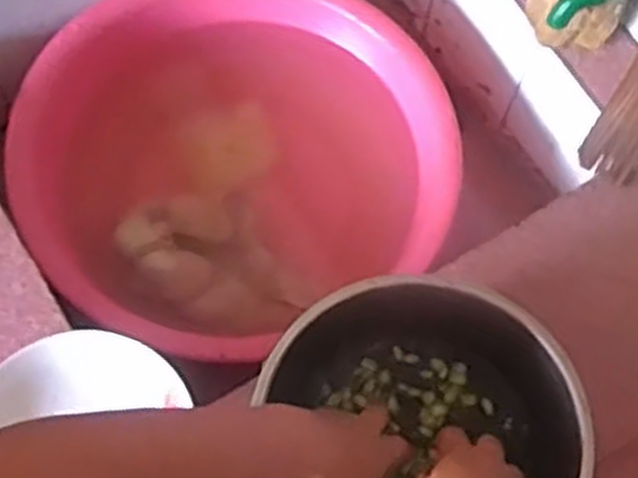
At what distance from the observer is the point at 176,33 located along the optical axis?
3.026 feet

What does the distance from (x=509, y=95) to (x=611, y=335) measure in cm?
31.2

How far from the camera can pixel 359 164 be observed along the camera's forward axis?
996mm

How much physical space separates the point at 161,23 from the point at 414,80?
261mm

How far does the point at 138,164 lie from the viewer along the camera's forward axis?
3.030ft

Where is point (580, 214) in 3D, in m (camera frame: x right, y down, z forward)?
(0.226, -0.020, 0.772)

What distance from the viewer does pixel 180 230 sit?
34.29 inches

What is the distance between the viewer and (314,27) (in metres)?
0.96

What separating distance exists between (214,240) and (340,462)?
37.4cm

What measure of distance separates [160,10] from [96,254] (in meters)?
0.25

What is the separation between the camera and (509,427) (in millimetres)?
677

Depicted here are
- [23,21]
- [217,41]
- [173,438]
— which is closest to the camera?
[173,438]

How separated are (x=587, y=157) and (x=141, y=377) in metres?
0.42

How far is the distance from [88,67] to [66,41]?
31 mm

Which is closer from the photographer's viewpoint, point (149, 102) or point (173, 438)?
point (173, 438)

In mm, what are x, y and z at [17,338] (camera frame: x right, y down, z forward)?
(-242, 80, 706)

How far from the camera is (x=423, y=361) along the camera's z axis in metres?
0.70

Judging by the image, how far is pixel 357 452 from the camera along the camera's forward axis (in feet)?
1.88

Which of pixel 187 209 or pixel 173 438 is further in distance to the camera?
pixel 187 209

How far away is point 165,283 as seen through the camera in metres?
0.85

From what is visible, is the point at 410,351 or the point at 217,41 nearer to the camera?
the point at 410,351

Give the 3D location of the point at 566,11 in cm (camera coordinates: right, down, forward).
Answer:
(18.6, -17.0, 68.6)

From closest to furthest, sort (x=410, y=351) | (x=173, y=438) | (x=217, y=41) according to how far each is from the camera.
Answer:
(x=173, y=438) < (x=410, y=351) < (x=217, y=41)
